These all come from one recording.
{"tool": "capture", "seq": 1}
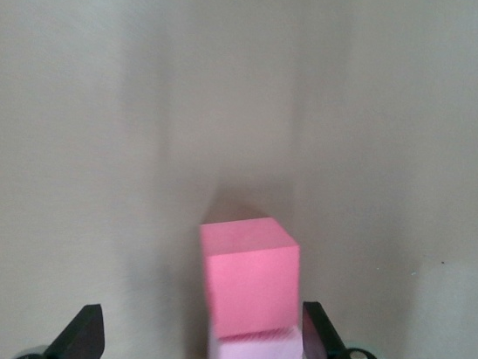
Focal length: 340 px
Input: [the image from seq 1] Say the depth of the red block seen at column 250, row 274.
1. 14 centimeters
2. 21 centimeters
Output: 2.
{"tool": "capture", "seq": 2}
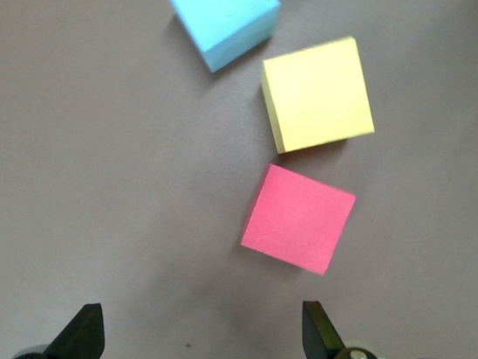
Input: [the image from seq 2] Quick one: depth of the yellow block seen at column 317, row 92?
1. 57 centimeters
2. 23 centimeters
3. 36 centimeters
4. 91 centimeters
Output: 2.
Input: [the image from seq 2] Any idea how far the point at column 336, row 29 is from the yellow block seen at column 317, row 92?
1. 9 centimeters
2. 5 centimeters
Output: 1.
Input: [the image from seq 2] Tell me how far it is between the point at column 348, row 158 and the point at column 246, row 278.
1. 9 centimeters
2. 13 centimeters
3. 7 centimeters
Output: 2.
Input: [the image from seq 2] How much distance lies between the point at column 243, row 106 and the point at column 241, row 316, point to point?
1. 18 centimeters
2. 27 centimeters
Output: 1.
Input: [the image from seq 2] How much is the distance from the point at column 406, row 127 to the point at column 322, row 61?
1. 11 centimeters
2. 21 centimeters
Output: 1.
